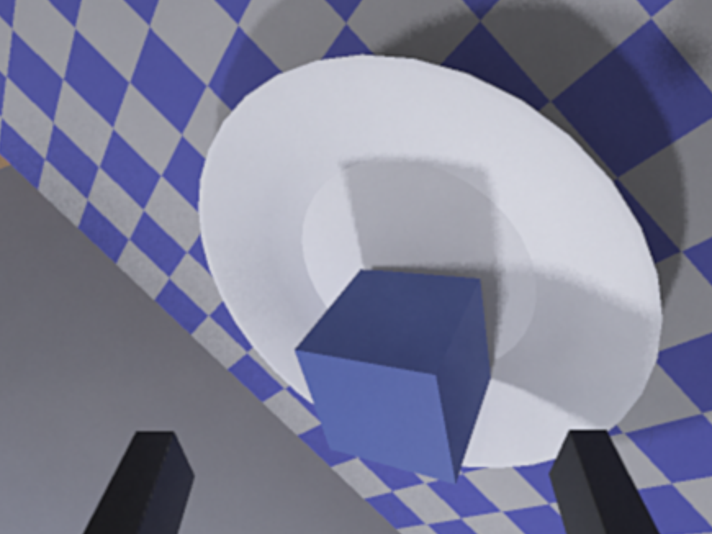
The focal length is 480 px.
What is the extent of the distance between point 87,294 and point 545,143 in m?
0.639

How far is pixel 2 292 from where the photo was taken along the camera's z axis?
57.9 cm

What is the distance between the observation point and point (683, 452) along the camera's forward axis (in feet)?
0.640

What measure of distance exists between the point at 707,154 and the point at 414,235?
0.100m

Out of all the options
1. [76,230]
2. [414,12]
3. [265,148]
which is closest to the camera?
[414,12]

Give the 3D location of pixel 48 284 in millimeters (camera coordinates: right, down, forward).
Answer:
(-376, 20, 610)

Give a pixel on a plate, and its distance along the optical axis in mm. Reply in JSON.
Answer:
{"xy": [436, 208], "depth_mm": 181}

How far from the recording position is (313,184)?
201 mm

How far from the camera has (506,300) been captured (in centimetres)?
18.9

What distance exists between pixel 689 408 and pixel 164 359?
0.603 meters

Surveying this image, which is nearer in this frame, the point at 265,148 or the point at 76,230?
the point at 265,148

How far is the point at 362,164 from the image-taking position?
186mm

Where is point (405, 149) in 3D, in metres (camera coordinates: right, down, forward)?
(0.018, -0.042, 0.171)

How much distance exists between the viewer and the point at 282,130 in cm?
17.8

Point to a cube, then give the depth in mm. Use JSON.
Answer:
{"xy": [400, 369], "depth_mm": 154}

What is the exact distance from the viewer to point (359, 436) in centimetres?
18.6

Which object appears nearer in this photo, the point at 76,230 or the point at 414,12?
the point at 414,12

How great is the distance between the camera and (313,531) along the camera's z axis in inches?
25.64

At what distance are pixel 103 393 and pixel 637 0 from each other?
63.6cm
